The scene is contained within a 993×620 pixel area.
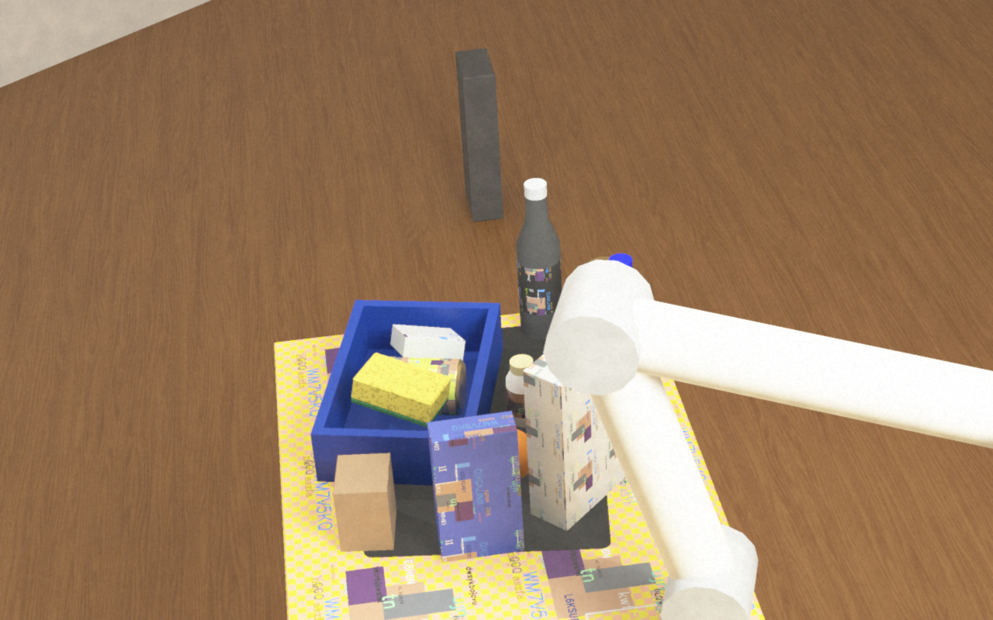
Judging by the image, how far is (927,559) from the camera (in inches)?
129.71

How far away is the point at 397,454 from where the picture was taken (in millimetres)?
2113

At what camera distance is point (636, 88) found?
5025mm

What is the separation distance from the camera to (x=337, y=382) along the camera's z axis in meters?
2.20

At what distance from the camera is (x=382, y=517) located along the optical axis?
79.10 inches

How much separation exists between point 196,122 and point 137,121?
0.18 m

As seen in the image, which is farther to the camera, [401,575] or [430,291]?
[430,291]

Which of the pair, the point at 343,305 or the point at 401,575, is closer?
the point at 401,575

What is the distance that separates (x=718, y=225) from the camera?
436.1 centimetres

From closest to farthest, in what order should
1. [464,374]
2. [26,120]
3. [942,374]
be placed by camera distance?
[942,374] → [464,374] → [26,120]

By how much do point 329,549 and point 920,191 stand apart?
279.3 cm

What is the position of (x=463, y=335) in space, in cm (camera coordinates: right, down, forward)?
(-4.5, 3.5, 235.3)

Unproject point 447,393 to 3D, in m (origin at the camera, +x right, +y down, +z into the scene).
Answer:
(-0.062, 0.106, 2.174)

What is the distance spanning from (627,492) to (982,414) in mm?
630

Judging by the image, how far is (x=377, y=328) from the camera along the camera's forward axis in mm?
2364

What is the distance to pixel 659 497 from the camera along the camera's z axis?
1.70 m

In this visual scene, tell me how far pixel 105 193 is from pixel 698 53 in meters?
1.82

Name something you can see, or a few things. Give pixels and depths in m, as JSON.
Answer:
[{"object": "sponge", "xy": [400, 390], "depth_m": 2.132}]
